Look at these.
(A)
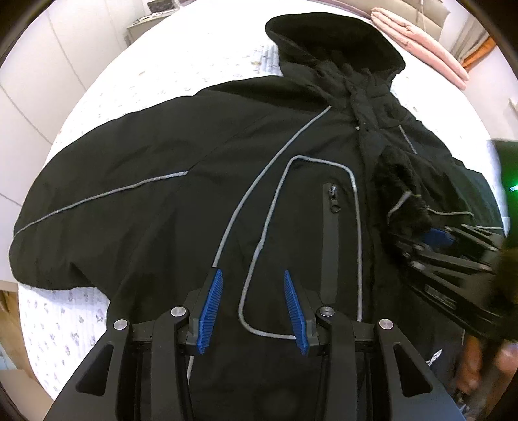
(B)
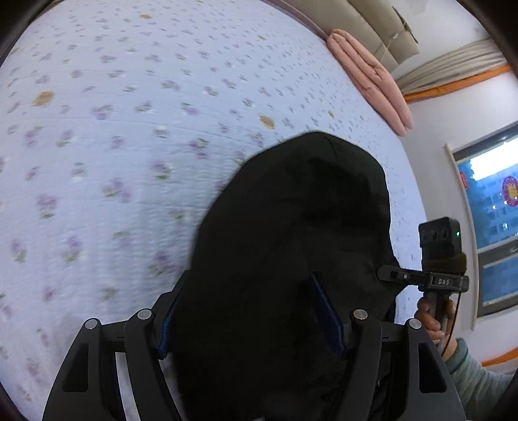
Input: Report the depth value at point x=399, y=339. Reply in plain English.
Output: 0.053 meters, roughly.
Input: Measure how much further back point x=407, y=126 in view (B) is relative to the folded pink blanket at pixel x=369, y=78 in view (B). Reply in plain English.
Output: By about 0.258 meters.
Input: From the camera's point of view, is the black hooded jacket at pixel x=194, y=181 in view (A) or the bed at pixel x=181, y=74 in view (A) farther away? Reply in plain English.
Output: The bed is farther.
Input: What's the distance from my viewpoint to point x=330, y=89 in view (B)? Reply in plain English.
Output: Looks like 0.352 meters.
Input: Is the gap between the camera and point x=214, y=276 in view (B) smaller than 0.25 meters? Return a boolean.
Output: True
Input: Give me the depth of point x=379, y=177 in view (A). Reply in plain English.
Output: Depth: 0.177 meters.
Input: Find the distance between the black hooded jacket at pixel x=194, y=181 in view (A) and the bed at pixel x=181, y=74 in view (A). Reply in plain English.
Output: roughly 0.230 meters
